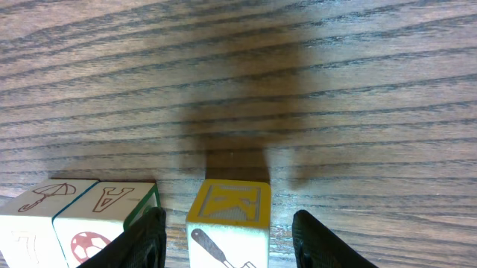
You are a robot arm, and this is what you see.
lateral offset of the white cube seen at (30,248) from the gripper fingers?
Left 3.4 in
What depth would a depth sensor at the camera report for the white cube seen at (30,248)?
4.0 in
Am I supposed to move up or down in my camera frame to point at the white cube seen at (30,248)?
Down
